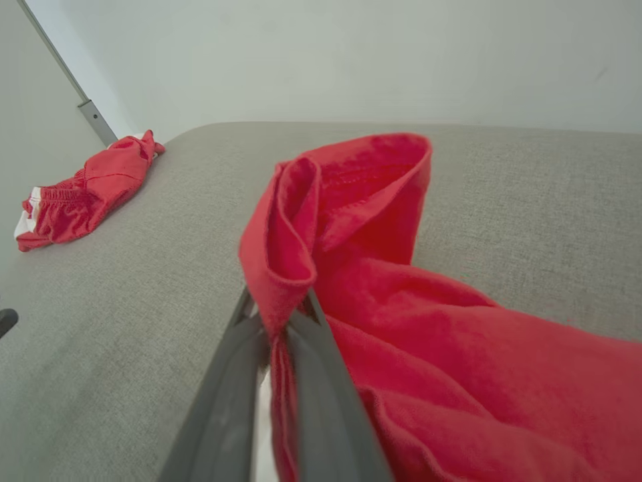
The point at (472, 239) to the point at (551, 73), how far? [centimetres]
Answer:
33.3 cm.
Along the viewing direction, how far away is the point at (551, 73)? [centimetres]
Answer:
41.0 cm.
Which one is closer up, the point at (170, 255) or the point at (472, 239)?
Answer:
The point at (472, 239).
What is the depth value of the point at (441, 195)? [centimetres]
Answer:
24.0 cm.
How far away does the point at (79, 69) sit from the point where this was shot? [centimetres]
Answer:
88.9 cm.
